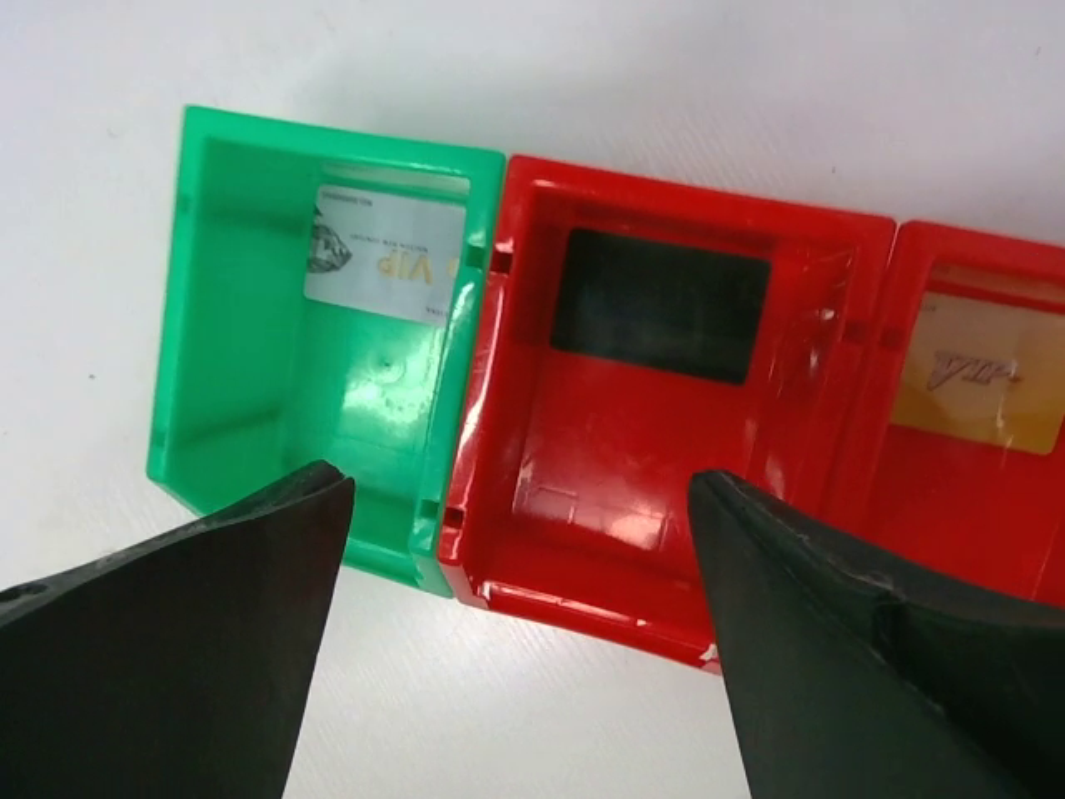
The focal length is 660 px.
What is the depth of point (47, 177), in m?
0.34
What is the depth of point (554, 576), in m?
0.27
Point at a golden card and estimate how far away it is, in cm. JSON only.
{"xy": [982, 382], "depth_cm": 25.6}
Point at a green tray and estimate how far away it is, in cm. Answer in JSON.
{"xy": [278, 378], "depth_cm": 30.1}
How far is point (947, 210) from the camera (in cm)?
26.0
